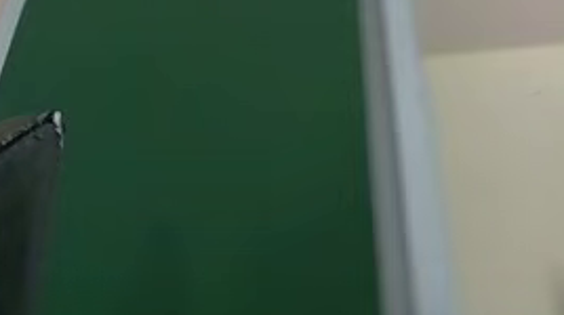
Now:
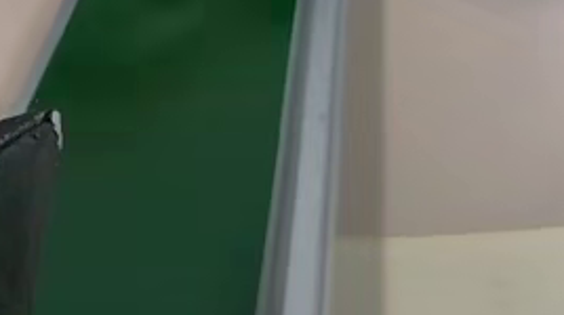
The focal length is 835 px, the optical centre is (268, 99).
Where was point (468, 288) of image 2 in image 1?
[506, 101]
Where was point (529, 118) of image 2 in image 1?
out of view
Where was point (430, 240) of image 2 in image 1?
[461, 59]
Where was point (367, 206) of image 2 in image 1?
hidden
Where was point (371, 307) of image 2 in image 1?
hidden
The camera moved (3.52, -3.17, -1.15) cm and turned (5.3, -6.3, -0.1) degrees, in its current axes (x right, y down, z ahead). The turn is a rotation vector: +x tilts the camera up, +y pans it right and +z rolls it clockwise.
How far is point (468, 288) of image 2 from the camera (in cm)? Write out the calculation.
Same point in image 1: (506, 101)
Lens distortion: small
Corrected for the turn = (506, 101) rotated by (-5.3, 6.3, 0.1) degrees = (610, 181)
Disparity in x = 610 − 468 = 142 px
Pixels from centre = 610 − 268 = 342 px
Depth = (focal length × move right − pixels from centre × move ahead) ÷ disparity = (835 × 3.52 − 342 × (-1.15)) ÷ 142 = (2939.2 − (-393.3)) ÷ 142 = 3332.5 ÷ 142 = 23.5 cm
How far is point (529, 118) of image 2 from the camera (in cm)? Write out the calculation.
Same point in image 1: out of view, so can't triangulate
Estimated depth ≈ 27.6 cm
